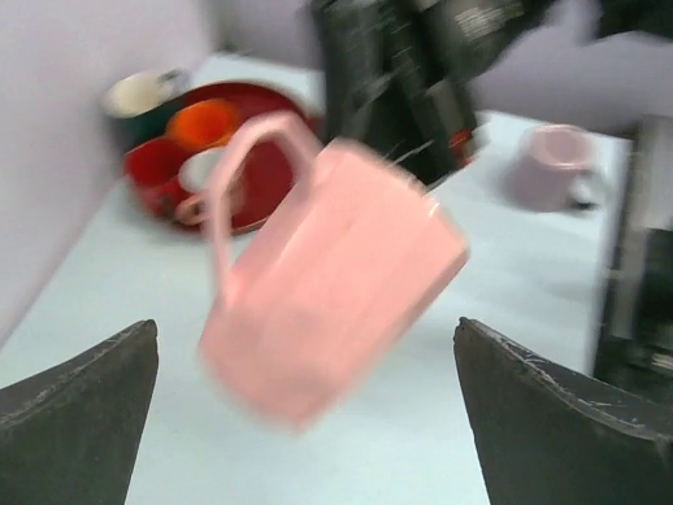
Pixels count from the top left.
Tell me the distance from the camera to the surface at (8, 351). Answer in centimeters.
64 centimetres

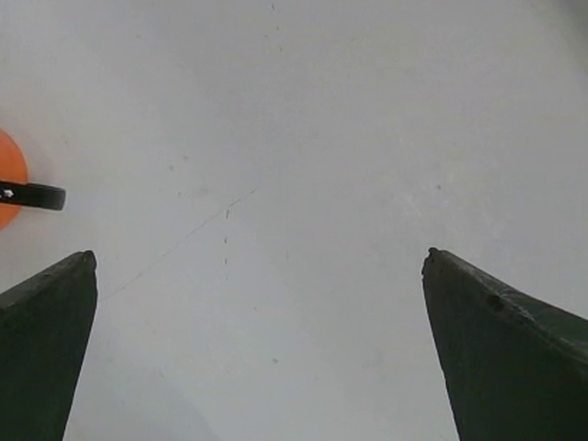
Tell me the distance from the camera to the surface at (81, 189). Answer in centimeters.
39 centimetres

